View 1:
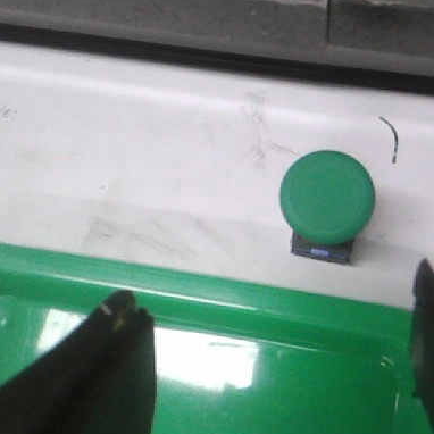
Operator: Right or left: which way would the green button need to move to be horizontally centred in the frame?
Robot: left
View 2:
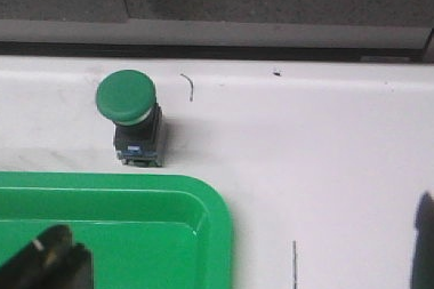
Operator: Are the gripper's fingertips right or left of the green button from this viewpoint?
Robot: right
